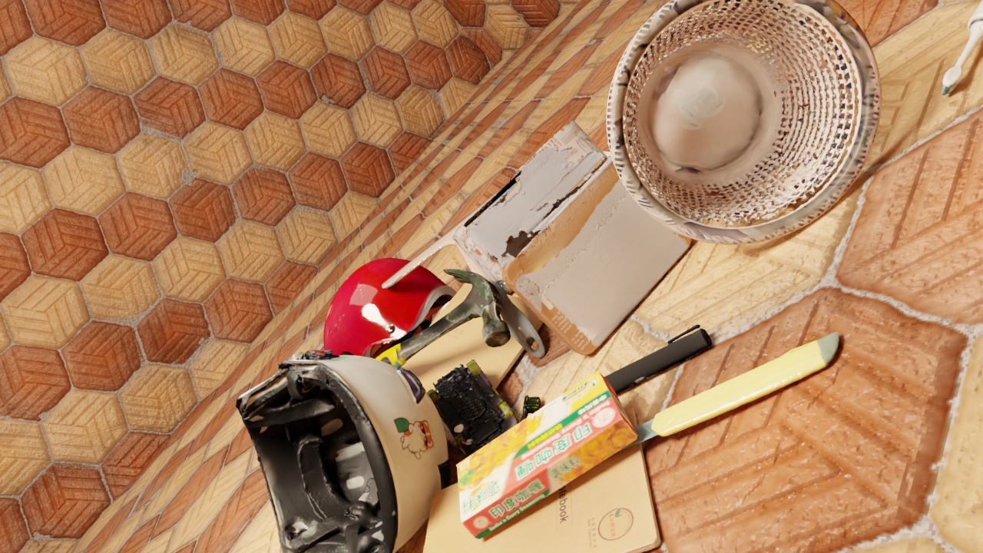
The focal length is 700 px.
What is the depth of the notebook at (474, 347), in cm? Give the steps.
Edges: (404, 366), (542, 322)
Real span ≈ 18.0 cm
Span in pixels = √((542 − 404)² + (366 − 322)²) = 145 px
Distance from the camera = focal length × real span ÷ span in pixels = 700 × 18.0 ÷ 145 = 86.9 cm
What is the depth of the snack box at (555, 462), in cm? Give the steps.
Edges: (459, 505), (620, 403)
Real span ≈ 15.9 cm
Span in pixels = √((620 − 459)² + (505 − 403)²) = 191 px
Distance from the camera = focal length × real span ÷ span in pixels = 700 × 15.9 ÷ 191 = 58.3 cm
